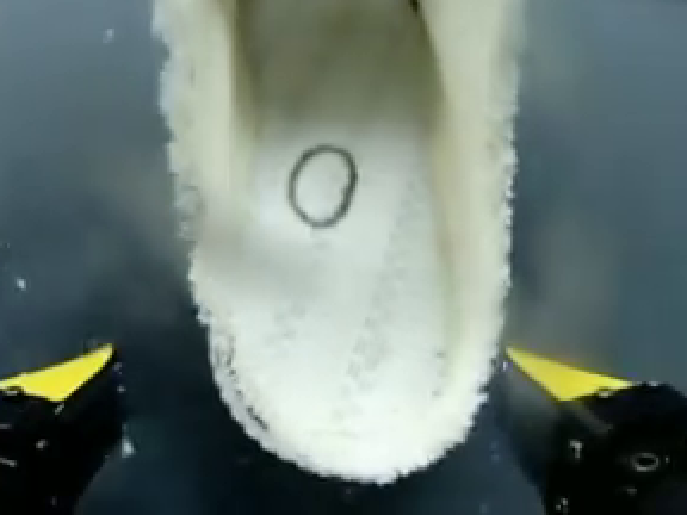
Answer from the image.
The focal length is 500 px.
camera range to the shoe at pixel (337,168):
0.169 meters
camera range to the spot at (413,34):
0.201 meters
camera range to the spot at (277,272):
0.152 meters
camera range to the spot at (556,292):
0.171 meters
camera range to the spot at (77,87):
0.181 meters
